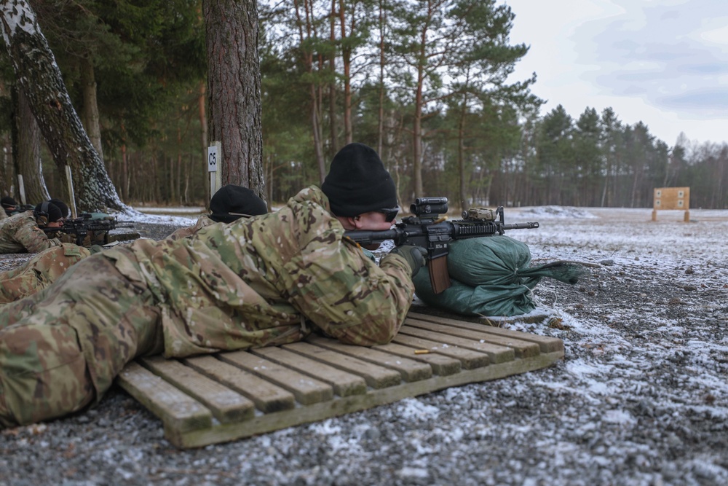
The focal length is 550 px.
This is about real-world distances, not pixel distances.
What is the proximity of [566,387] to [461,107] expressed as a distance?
25.8m

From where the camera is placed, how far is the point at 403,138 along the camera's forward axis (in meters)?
36.9

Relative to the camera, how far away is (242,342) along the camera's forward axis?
299 centimetres

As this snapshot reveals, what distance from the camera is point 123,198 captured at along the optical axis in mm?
36219

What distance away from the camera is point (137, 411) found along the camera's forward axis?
99.1 inches

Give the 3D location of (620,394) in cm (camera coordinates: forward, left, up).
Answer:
(277, -129, -76)

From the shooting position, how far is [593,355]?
346 cm

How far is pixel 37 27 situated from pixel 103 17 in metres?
3.79

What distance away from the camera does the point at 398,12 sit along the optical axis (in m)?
22.7

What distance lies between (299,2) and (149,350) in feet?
69.4

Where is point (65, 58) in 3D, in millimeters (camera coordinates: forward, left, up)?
(14664, 7919, 4893)

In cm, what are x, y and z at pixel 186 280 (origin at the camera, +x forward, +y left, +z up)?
(279, 90, -19)

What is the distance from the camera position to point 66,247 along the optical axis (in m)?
4.71

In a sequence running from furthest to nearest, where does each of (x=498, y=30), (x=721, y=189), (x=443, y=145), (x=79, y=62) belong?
(x=721, y=189) → (x=443, y=145) → (x=498, y=30) → (x=79, y=62)

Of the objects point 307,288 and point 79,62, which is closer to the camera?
point 307,288

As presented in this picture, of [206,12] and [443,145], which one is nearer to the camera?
[206,12]

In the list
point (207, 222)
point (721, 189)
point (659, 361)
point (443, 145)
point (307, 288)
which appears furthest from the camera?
point (721, 189)

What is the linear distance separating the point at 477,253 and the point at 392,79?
21819 millimetres

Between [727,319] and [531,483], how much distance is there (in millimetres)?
3497

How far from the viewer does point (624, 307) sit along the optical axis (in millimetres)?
5012

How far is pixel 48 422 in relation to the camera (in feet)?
7.79

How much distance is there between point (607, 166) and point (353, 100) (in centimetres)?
5056

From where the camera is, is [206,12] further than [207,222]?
Yes
